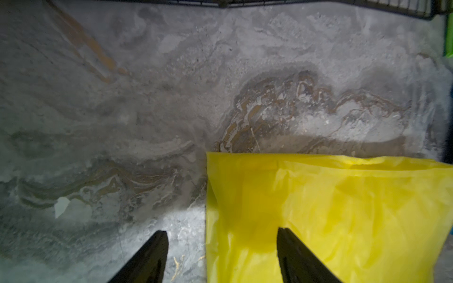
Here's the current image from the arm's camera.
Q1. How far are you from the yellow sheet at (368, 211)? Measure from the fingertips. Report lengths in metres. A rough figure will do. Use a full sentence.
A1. The yellow sheet at (368, 211) sits 0.14 m from the gripper's fingertips.

